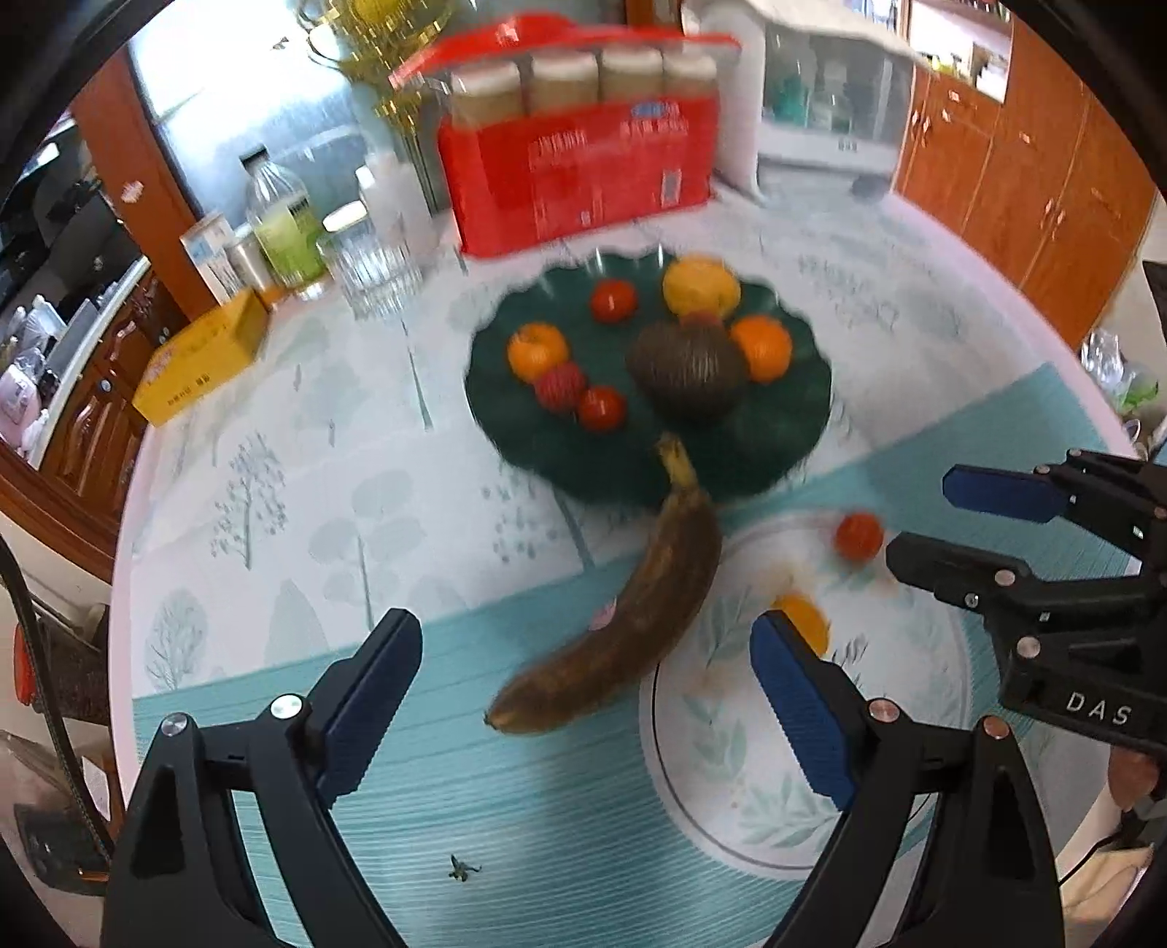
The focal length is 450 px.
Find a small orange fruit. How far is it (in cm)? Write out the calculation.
Location: (537, 347)
Opposite edges: (510, 367), (560, 332)
Size in pixels = √((560 − 510)² + (367 − 332)²) = 61 px
Physical size ≈ 3.9 cm
Distance = focal length × physical size / size in pixels = 450 × 3.9 / 61 = 28.8 cm
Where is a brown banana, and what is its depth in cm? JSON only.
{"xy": [577, 680], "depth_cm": 17.9}
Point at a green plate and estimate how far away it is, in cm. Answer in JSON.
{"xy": [743, 456], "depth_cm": 24.8}
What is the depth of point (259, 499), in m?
0.278
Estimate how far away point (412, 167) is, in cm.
34.8
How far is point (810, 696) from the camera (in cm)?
7.6
